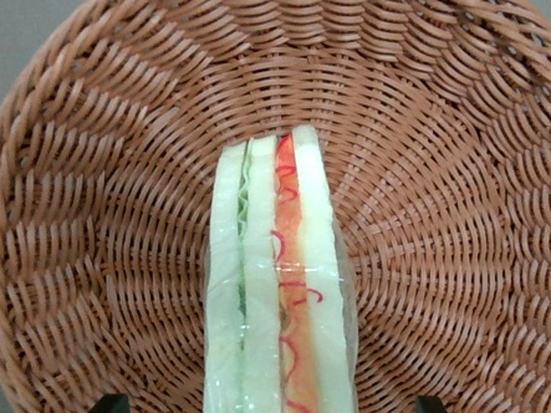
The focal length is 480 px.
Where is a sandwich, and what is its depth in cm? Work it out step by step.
Location: (279, 316)
Opposite edges: (205, 332), (356, 332)
Size in pixels = 356 - 205 = 151 px
Physical size: about 5.3 cm
Depth = focal length * physical size / size in pixels = 480 * 5.3 / 151 = 16.8 cm
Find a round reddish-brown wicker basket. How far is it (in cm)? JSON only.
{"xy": [72, 190], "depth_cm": 23.4}
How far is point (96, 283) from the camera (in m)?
0.25
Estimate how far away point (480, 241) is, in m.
0.25
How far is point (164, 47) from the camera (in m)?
0.21
